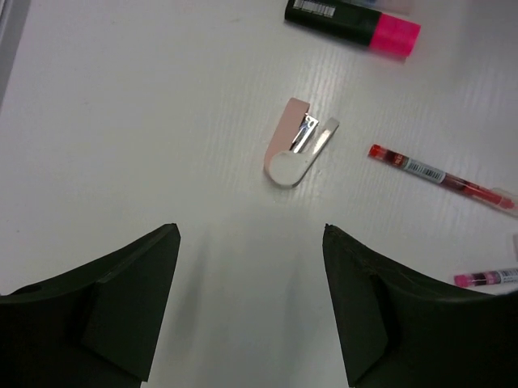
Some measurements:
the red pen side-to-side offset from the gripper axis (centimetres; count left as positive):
-18.7
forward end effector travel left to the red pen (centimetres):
6.8
